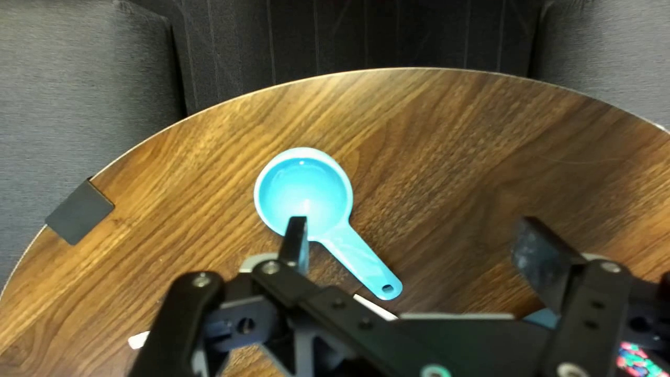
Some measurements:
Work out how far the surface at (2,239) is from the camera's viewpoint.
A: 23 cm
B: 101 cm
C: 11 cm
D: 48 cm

B

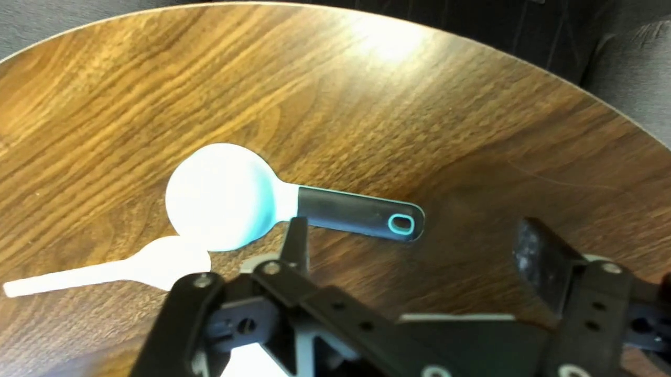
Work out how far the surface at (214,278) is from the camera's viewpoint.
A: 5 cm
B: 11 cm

B

